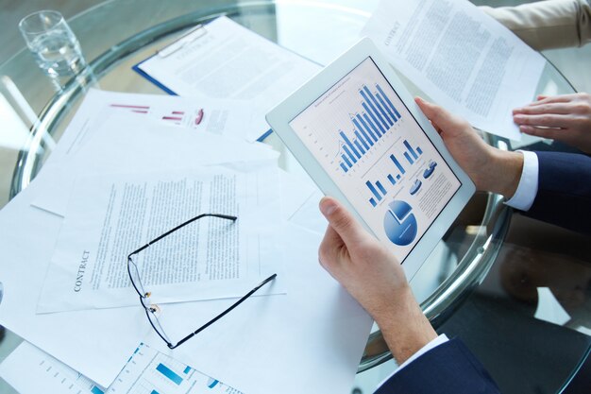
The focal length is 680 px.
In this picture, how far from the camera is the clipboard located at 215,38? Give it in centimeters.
102.7 cm
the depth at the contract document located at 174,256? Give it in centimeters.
76.7 cm
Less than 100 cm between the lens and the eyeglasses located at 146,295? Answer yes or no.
Yes
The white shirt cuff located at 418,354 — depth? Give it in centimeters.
68.8 cm
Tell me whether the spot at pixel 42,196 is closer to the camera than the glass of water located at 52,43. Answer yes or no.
Yes
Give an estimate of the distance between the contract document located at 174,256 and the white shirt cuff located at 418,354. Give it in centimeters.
29.0 cm
